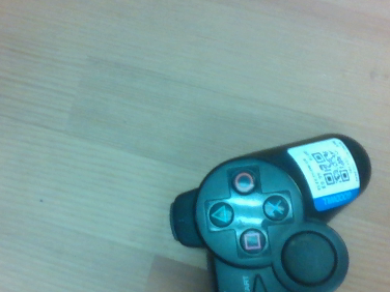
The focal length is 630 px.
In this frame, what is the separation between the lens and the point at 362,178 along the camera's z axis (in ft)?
0.97

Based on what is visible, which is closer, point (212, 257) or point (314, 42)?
point (212, 257)

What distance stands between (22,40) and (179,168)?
0.11m

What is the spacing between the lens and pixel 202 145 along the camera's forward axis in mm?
317

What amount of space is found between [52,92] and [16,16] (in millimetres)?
45

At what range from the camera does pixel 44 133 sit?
1.034 ft

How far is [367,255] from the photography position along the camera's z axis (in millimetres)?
311

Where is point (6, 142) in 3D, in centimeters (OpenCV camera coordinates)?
(-9.5, -0.2, 31.4)

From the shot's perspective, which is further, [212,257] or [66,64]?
[66,64]

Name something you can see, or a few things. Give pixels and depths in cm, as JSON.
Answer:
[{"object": "gamepad", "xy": [276, 269], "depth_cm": 26.2}]

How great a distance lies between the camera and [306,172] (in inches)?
10.84

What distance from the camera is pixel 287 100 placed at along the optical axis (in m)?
0.32

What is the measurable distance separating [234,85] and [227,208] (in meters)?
0.08

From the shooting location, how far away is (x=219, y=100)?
0.32 m

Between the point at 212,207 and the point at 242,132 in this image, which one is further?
the point at 242,132

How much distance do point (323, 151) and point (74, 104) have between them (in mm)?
125

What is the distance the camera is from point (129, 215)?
310 millimetres

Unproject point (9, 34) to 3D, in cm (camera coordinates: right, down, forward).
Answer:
(-9.6, -5.8, 32.4)
